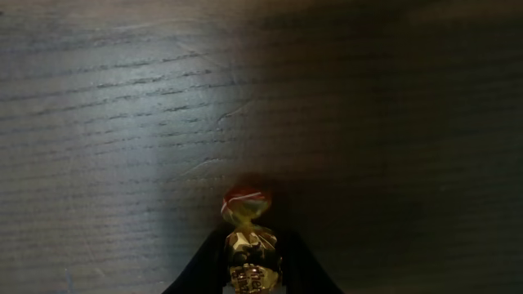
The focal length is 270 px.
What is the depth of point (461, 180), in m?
0.097
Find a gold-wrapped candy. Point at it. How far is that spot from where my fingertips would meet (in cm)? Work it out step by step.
Where the fingertips would meet: at (260, 231), depth ≈ 9.9 cm
Gold-wrapped candy: at (251, 253), depth ≈ 8.3 cm
Forward = object depth − fingertip depth = 8.3 − 9.9 = -1.6 cm
Right of the fingertips ≈ -0.3 cm
Down from the fingertips ≈ 0.2 cm
Distance = √(forward² + right² + down²) = √((-1.6)² + (-0.3)² + 0.2²) = 1.6 cm
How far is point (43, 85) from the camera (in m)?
0.082
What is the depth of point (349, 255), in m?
0.103
